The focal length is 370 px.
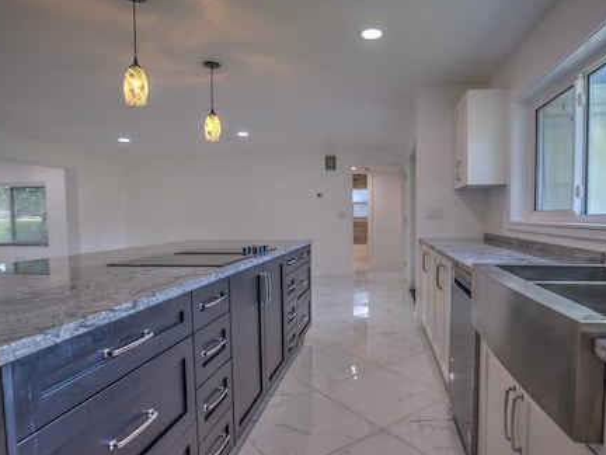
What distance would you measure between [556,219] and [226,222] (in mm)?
6045

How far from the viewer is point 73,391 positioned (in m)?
0.84

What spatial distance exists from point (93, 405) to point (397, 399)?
1789mm

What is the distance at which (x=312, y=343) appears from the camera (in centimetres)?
329

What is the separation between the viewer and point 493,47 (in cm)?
263

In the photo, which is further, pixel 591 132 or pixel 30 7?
pixel 30 7

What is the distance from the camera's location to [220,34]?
2595mm

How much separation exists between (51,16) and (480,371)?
304cm

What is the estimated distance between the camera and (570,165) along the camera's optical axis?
2.15m

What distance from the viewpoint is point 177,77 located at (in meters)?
3.43

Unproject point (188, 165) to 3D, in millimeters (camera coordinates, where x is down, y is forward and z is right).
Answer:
(-1203, 7623, -2180)

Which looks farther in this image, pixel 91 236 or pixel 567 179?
pixel 91 236

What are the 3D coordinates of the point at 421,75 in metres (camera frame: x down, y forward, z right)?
(-1.32, 3.20, 1.05)

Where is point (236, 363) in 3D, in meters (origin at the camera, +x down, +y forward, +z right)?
(0.62, 1.73, -0.30)

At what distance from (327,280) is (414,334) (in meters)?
3.23

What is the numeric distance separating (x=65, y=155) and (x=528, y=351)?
743cm

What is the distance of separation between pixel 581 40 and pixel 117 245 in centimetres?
801

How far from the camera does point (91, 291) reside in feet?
3.77

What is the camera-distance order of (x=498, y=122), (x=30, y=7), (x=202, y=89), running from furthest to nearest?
1. (x=202, y=89)
2. (x=498, y=122)
3. (x=30, y=7)

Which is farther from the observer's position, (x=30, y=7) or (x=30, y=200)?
(x=30, y=200)

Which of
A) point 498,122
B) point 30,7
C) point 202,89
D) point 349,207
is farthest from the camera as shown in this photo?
point 349,207

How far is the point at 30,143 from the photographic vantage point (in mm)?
6009

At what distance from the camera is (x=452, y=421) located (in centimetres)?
190
